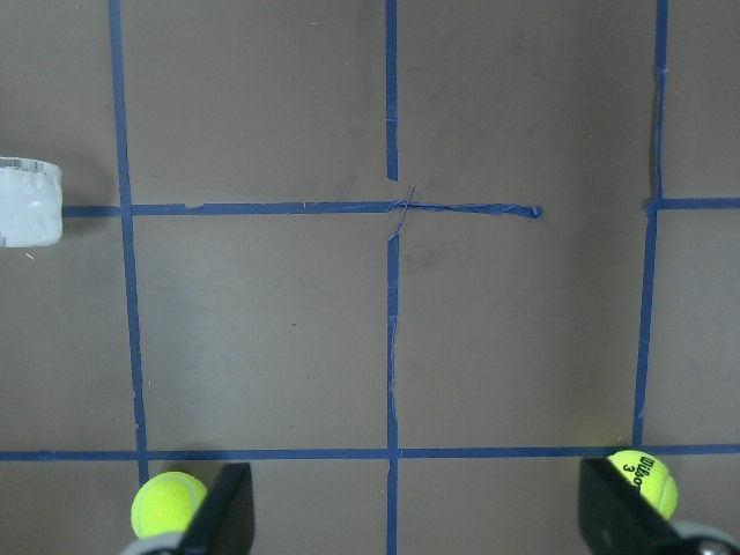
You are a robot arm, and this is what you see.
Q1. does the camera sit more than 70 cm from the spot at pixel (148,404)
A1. no

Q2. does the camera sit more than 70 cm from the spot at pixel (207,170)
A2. no

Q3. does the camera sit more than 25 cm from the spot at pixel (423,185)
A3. yes

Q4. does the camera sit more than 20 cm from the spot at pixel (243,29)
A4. yes

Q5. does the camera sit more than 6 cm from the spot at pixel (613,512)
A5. yes

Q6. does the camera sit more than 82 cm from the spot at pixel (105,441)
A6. no

